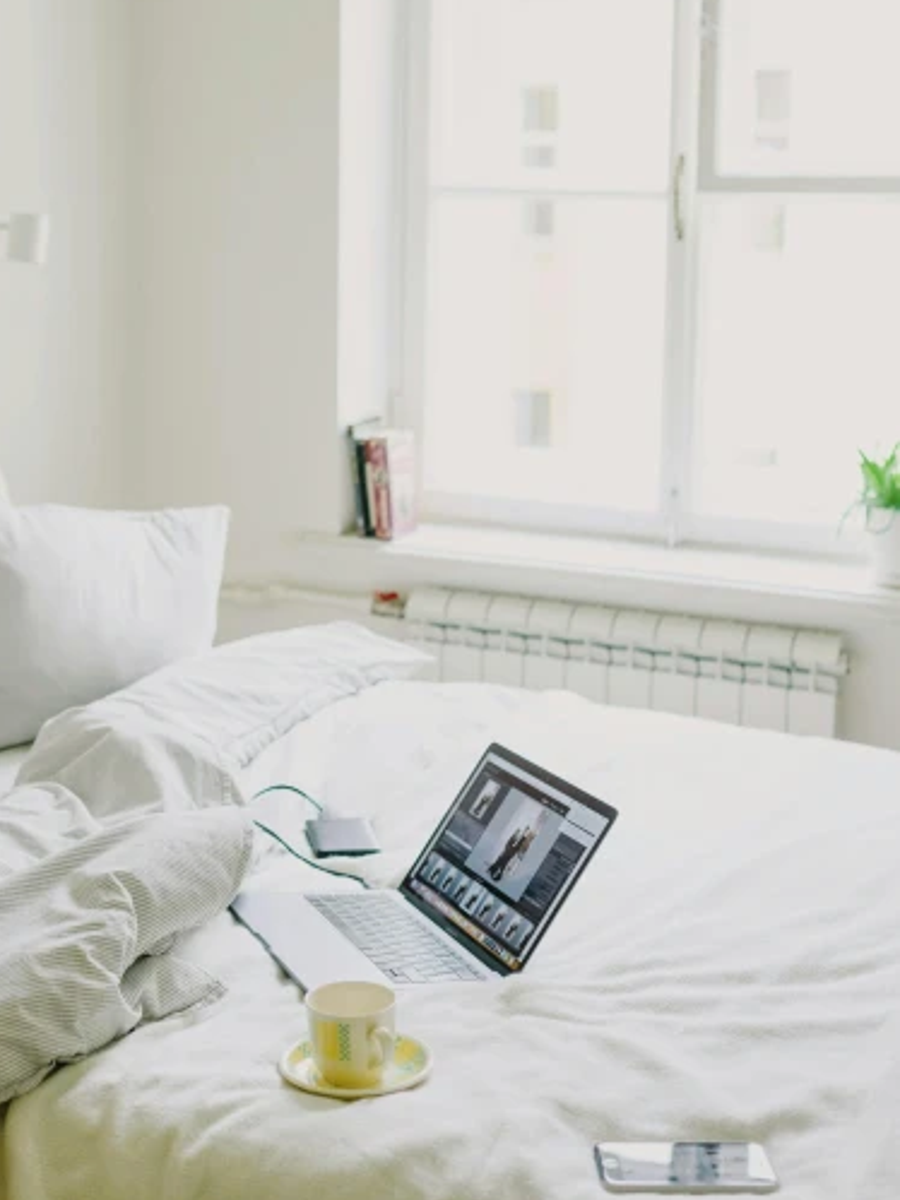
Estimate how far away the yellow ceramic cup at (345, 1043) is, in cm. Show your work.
Edge pixels: (351, 981), (351, 1091)
Real size parallel to the image plane: about 9.9 cm
Apparent size = 1091 - 981 = 110 px
Focal length: about 1840 px
Depth = focal length * real size / apparent size = 1840 * 9.9 / 110 = 165.6 cm
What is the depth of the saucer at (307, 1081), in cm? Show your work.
Edge pixels: (279, 1072), (430, 1065)
Real size parallel to the image plane: about 14.0 cm
Apparent size = sqrt((430 - 279)^2 + (1072 - 1065)^2) = 151 px
Depth = focal length * real size / apparent size = 1840 * 14.0 / 151 = 170.6 cm
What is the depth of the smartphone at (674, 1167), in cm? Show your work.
Edge pixels: (596, 1167), (773, 1167)
Real size parallel to the image plane: about 14.8 cm
Apparent size = 773 - 596 = 177 px
Depth = focal length * real size / apparent size = 1840 * 14.8 / 177 = 153.9 cm
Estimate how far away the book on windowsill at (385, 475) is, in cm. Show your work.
Edge pixels: (376, 423), (388, 541)
Real size parallel to the image plane: about 23.8 cm
Apparent size = sqrt((388 - 376)^2 + (541 - 423)^2) = 119 px
Depth = focal length * real size / apparent size = 1840 * 23.8 / 119 = 368.0 cm
